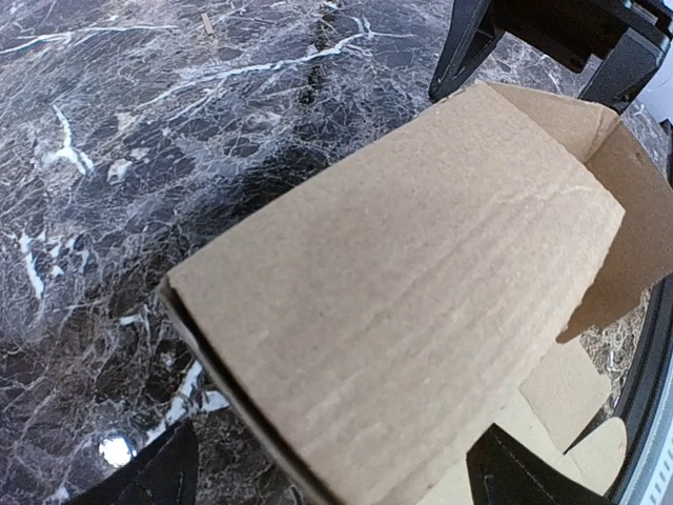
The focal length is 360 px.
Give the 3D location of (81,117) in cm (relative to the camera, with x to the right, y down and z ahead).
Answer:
(-15.3, -8.5, 17.7)

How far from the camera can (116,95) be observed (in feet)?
0.613

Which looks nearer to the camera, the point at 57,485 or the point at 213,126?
the point at 57,485

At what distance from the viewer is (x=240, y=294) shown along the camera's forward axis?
0.061m

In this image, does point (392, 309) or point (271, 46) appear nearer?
point (392, 309)

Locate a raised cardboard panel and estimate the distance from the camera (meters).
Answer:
(421, 305), 0.062 meters

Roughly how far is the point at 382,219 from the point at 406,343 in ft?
0.080

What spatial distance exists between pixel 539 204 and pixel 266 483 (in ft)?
0.489

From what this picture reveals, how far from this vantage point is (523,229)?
7.1 centimetres

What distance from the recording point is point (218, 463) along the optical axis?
0.134 m

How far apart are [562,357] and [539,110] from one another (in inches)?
6.39

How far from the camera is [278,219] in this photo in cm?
6.8

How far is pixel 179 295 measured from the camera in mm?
64

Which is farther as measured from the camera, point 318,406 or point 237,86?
point 237,86

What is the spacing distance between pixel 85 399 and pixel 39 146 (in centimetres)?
15.1

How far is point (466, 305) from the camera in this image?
6.3 cm

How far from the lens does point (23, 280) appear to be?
0.139 meters

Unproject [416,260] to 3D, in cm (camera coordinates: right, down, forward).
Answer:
(1.7, 0.1, 6.6)
